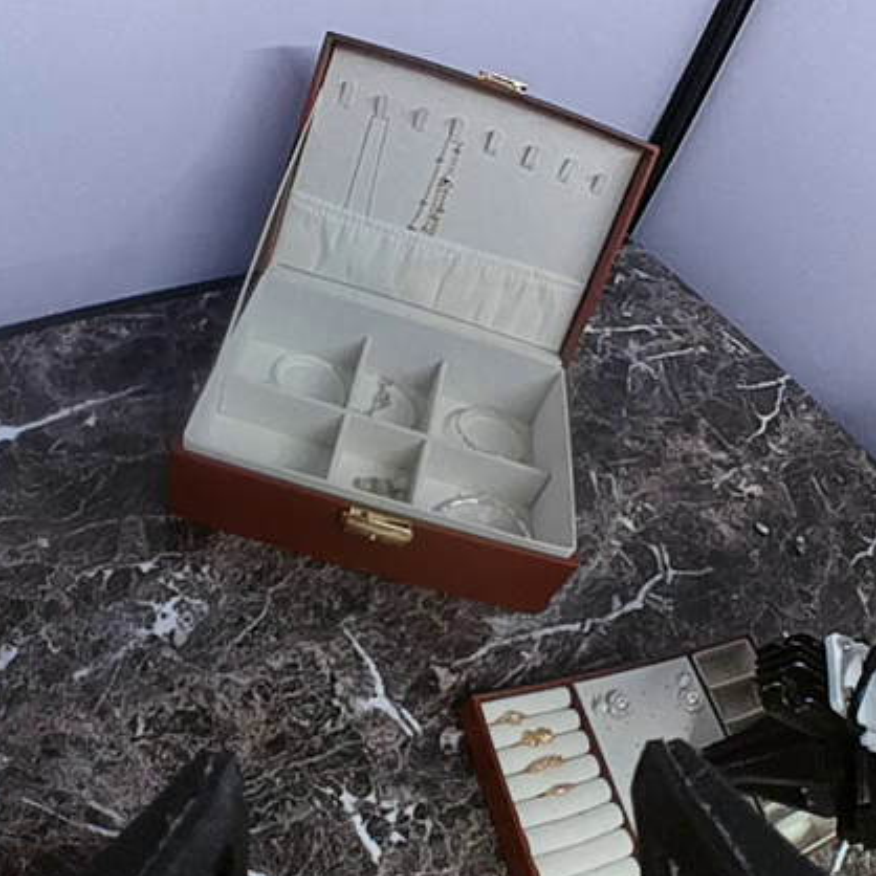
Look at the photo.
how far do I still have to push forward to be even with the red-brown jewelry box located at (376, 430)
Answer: 0.341m
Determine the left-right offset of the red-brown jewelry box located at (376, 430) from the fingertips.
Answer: left: 0.036m
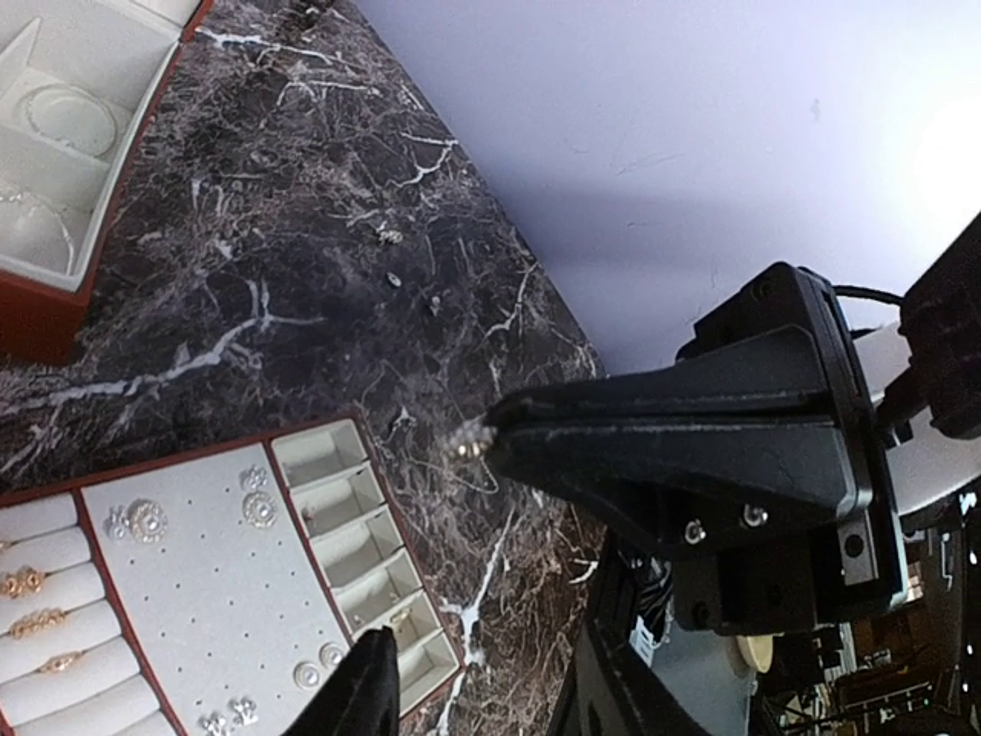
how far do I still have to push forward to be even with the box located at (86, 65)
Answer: 0.186m
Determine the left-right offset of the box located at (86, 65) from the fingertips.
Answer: left: 0.219m
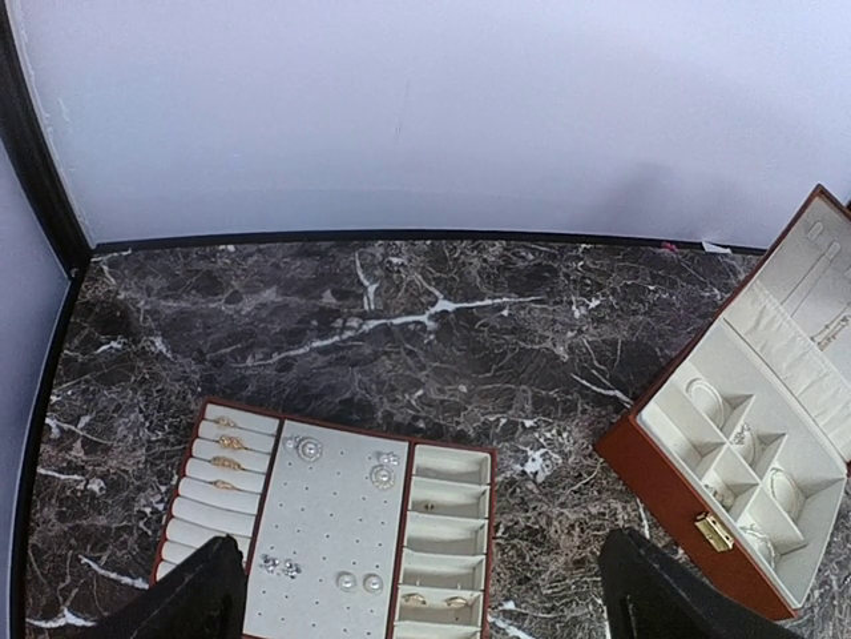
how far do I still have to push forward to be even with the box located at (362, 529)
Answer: 0.128m
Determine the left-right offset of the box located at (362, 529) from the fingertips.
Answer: left: 0.036m
